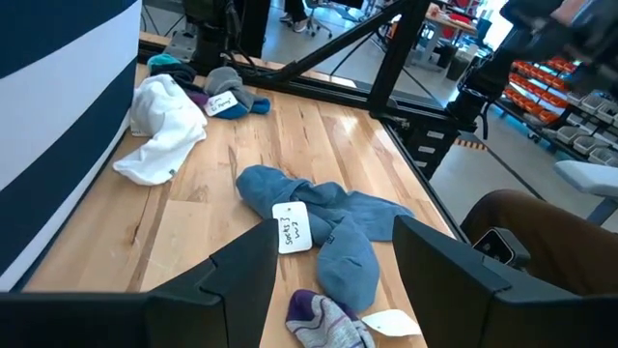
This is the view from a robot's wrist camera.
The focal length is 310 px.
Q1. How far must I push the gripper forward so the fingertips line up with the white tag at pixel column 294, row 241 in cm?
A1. 17.8

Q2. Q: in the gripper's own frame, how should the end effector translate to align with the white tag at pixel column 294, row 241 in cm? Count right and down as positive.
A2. (-2.8, +11.3)

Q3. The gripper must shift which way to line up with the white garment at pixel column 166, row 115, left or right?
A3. left

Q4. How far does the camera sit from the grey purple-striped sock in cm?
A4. 23.2

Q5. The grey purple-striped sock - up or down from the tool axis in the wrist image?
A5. down

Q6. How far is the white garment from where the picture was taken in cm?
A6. 38.3

